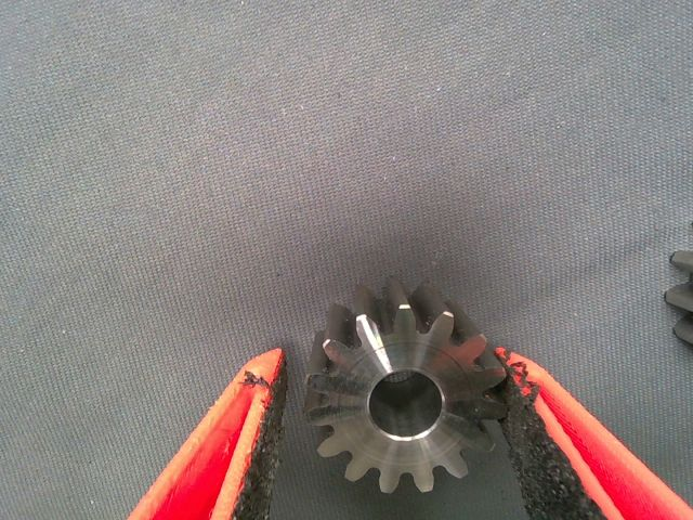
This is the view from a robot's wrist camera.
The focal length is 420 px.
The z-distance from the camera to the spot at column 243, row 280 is 10.4 cm.
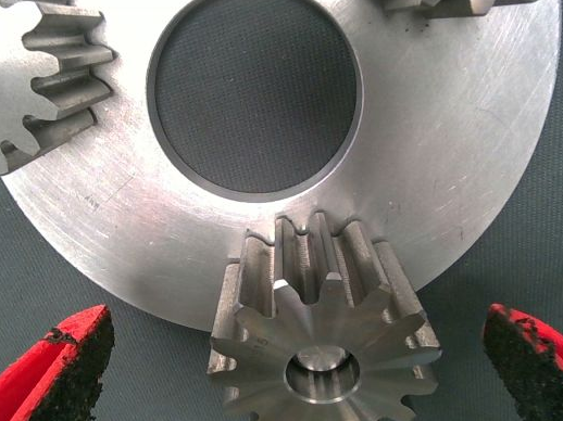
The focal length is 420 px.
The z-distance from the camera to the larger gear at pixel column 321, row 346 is 9.5 cm.
